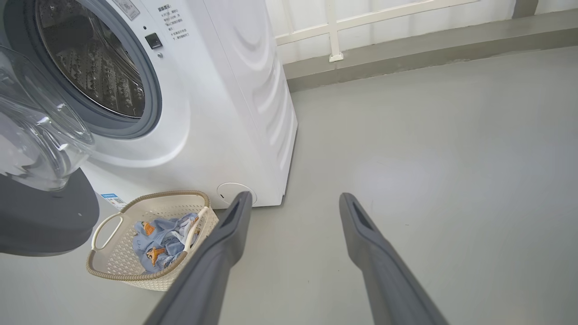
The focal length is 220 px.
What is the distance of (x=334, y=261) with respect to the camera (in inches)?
18.38

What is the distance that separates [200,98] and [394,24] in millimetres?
1140

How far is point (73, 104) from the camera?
1.636ft

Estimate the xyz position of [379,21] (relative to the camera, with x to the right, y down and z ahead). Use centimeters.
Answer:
(45.5, -70.0, 111.5)

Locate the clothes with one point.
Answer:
(158, 244)

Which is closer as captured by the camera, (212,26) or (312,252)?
(212,26)

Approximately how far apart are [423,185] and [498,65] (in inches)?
27.85

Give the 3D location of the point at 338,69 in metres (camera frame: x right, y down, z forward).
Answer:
(0.237, -0.433, 1.057)

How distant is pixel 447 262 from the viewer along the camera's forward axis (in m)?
0.409

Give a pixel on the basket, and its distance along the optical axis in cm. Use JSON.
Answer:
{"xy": [136, 277], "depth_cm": 42.0}

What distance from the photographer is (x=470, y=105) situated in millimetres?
711

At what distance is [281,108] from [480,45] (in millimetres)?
882

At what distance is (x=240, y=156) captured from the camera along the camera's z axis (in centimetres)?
48.9

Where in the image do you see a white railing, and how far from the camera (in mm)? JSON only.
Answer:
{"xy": [334, 31], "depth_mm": 1071}

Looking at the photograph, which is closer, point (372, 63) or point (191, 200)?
point (191, 200)

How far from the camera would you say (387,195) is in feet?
1.805

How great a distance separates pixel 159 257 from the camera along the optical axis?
49.3cm

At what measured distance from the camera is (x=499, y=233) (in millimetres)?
418

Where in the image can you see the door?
(45, 216)

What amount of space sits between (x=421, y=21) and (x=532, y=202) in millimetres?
1008

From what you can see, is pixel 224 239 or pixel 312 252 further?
pixel 312 252
